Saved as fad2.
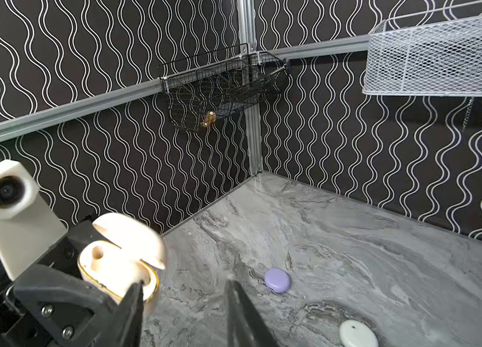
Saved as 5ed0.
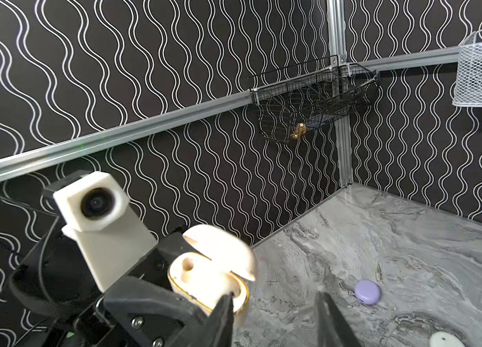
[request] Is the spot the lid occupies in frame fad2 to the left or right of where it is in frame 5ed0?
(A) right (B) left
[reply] (B)
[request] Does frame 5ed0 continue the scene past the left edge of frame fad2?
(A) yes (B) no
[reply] (A)
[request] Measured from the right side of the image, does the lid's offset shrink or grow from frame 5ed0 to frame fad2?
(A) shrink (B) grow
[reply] (B)
